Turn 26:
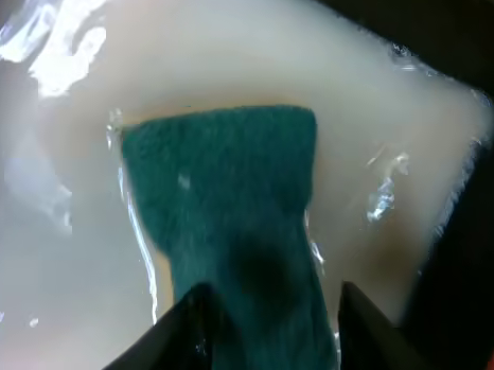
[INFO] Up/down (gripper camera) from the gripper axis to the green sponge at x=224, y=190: Up
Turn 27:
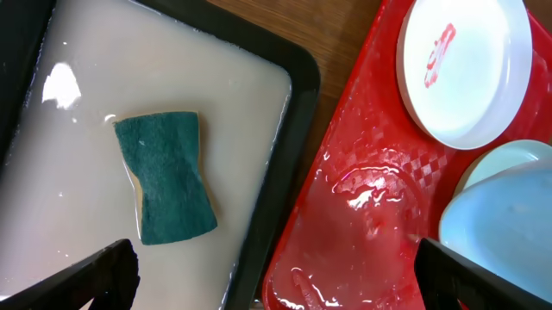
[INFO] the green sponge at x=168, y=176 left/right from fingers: Left: 75 millimeters
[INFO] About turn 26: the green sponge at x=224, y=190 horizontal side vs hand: Left
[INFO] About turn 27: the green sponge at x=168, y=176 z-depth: 191 millimeters
